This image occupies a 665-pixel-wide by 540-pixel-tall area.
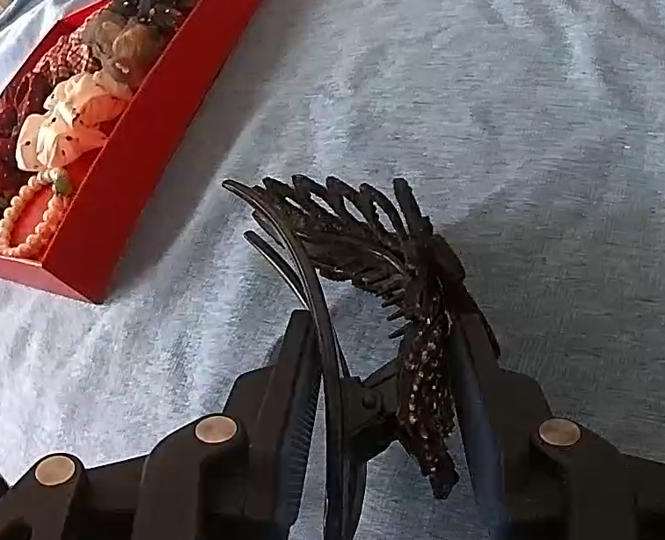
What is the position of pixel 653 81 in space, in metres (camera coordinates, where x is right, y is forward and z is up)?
(0.111, 0.155, 0.063)

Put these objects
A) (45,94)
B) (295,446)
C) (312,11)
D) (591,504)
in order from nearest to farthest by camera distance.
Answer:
(591,504)
(295,446)
(312,11)
(45,94)

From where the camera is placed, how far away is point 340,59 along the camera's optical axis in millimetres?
243

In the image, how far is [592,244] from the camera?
0.142 metres

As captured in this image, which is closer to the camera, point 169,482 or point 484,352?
point 169,482

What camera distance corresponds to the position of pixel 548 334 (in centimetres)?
13.7

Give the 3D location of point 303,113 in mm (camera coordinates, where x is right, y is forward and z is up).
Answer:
(-13, 232, 69)

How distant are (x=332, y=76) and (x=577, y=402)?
17.9 cm

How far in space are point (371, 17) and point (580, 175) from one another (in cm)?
14.8

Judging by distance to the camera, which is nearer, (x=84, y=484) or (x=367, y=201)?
(x=84, y=484)

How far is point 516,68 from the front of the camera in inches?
7.43

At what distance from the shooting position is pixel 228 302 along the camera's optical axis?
0.643 ft

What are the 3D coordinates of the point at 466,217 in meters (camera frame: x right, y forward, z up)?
(0.043, 0.168, 0.016)

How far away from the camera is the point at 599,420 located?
0.393 ft

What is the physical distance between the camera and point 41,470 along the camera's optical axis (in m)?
0.073

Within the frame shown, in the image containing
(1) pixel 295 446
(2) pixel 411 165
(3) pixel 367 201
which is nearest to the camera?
(1) pixel 295 446

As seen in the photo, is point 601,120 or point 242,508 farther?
point 601,120

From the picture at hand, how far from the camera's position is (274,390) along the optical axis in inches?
3.80

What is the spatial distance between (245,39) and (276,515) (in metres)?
0.284

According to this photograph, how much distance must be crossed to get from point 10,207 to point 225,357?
0.229 m

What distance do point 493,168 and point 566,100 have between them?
0.038 meters

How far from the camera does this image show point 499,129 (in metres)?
0.178
